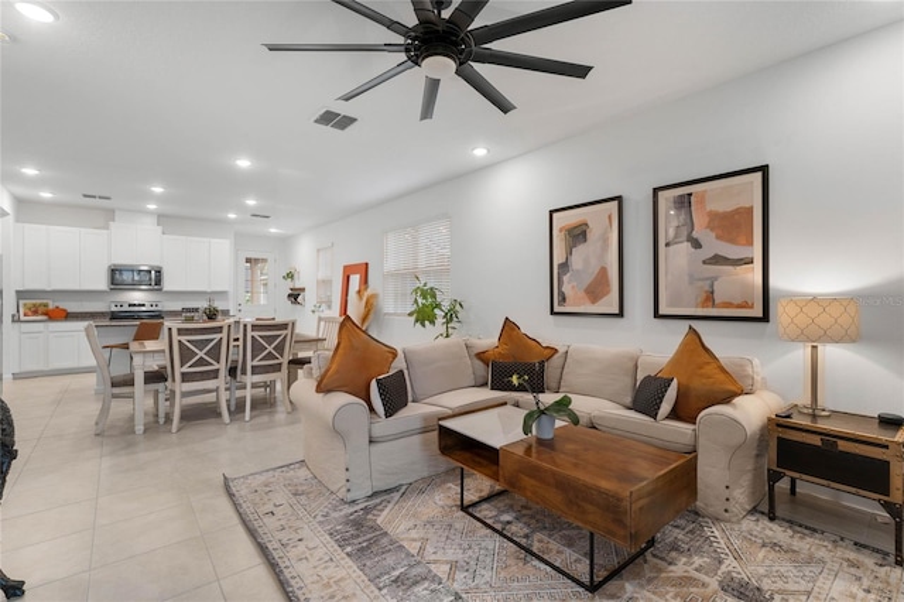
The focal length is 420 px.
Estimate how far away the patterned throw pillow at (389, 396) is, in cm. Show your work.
Endpoints: (389, 372), (389, 417)
True size ~ 31.5 cm
Apparent size = 417 - 372 = 45 px
Distance = focal length * true size / apparent size = 420 * 31.5 / 45 = 294.0 cm
